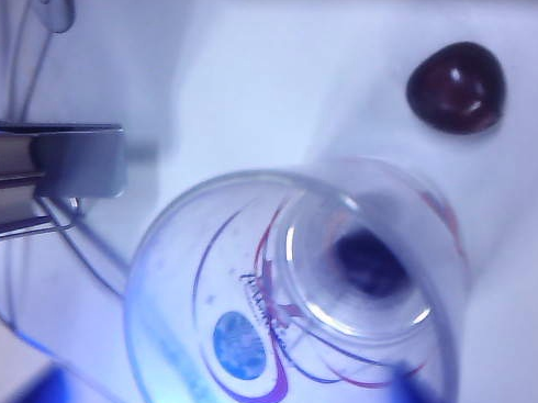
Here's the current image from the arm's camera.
[request] Tell me how wide the dark cherry at pixel 370,264 is. (in millimeters) Just the number.
[reply] 27
[request] Estimate the camera's range to the dark cherry at pixel 370,264. (in millimeters) Just the number.
[reply] 187
